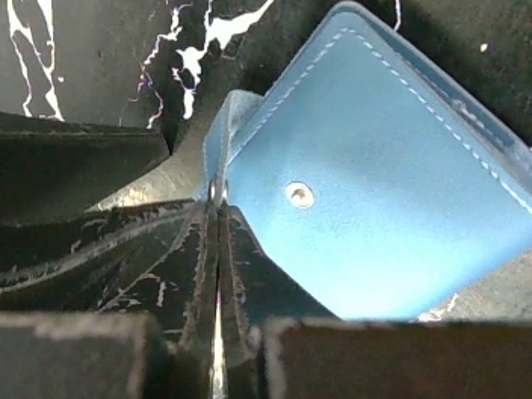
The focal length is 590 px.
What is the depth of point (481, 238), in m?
0.14
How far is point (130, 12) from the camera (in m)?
0.20
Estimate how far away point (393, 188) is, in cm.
14.9
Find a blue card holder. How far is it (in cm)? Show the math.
Position in the image: (374, 177)
Edge pixels: (287, 68), (466, 283)
Apparent size = √((466 - 287)² + (283 - 68)²) = 280 px
Physical size ≈ 7.2 cm
Distance from the camera = focal length · physical size / apparent size = 590 · 7.2 / 280 = 15.2 cm
